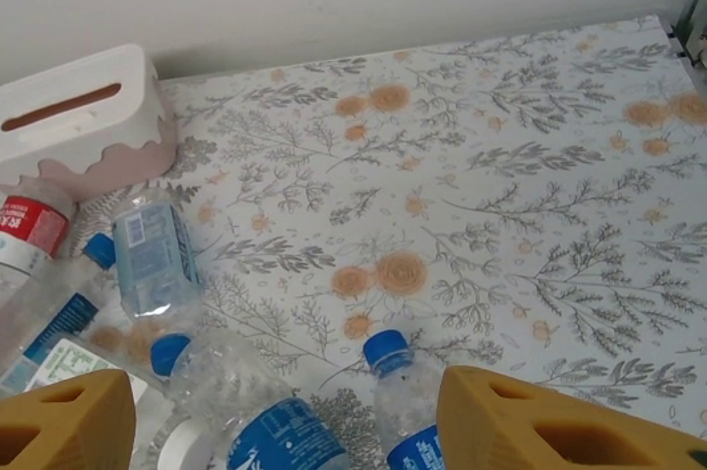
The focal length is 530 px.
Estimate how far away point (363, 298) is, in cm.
41.2
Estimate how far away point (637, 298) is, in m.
0.361
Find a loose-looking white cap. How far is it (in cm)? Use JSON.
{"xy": [189, 450], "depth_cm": 33.6}
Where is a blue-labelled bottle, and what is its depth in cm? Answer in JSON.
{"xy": [407, 387], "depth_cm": 32.2}
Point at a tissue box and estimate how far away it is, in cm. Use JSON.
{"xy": [85, 125], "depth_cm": 49.1}
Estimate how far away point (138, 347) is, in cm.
43.5
